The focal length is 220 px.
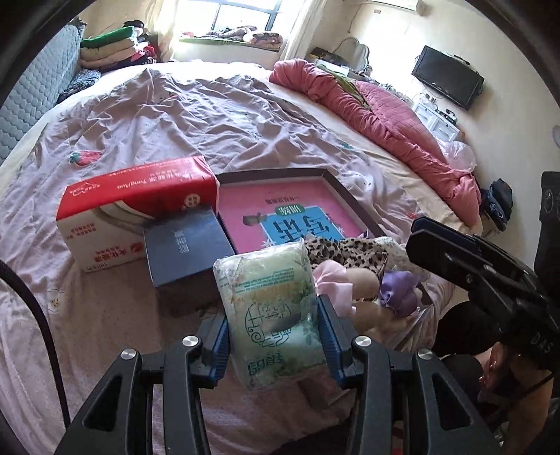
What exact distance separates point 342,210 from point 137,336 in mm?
351

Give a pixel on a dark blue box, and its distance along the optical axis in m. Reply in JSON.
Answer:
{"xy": [186, 245], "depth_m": 0.173}

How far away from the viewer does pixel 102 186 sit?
6.23 inches

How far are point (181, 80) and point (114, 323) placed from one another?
86.4 centimetres

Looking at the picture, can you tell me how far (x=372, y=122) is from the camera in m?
0.74

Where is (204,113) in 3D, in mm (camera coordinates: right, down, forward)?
(-193, -343, 463)

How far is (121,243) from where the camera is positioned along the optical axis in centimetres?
17.9

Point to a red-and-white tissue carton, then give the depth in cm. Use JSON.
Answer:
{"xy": [133, 203], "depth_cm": 16.4}

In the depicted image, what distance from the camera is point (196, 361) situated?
70 millimetres

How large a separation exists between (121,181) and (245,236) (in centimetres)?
16.2

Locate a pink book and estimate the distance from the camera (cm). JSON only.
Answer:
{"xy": [280, 207], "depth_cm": 31.6}

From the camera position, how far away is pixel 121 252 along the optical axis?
187mm

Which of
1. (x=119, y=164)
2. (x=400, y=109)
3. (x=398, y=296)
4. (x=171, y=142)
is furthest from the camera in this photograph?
(x=400, y=109)

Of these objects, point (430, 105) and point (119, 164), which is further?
point (430, 105)

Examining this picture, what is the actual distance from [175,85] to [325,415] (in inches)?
35.21

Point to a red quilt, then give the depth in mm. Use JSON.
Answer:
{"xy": [385, 123], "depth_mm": 716}

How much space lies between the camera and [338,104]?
31.78 inches

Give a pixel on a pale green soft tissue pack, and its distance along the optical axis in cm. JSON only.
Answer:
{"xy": [270, 301], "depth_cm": 10.1}

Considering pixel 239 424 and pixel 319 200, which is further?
pixel 319 200

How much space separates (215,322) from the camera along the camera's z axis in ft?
0.30

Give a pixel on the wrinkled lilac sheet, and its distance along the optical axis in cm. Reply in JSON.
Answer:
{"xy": [196, 112], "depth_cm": 46.1}

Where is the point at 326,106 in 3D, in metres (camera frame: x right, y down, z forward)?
(0.235, -0.677, 0.873)

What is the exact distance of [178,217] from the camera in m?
0.19
